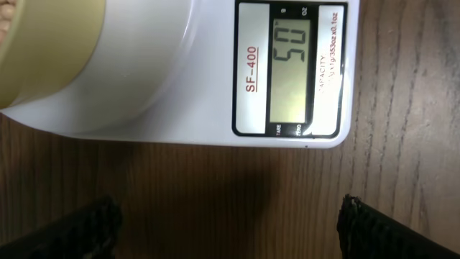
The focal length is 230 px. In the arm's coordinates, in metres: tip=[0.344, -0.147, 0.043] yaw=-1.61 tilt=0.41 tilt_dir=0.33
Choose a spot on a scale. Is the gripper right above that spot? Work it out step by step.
Scale: pixel (180, 85)
Going straight down, the gripper lands at: (242, 177)
Offset right in the picture: about -0.029 m
Offset up in the picture: about 0.055 m
Picture right, in the arm's axes = (cos(yaw), sin(yaw)) = (cos(-1.61), sin(-1.61)) = (-0.039, -0.999)
Picture up, in the arm's axes = (-sin(yaw), cos(yaw)) = (0.999, -0.039)
Move = offset right * picture right + offset up * picture up = -0.029 * (-0.039, -0.999) + 0.055 * (0.999, -0.039) = (0.056, 0.027) m
New position = tip + move = (0.344, -0.147) + (0.056, 0.027) = (0.400, -0.120) m
Distance to move = sqrt(0.056^2 + 0.027^2) = 0.062 m
Lined up (within 0.02 m)? 0.062 >= 0.02, so no
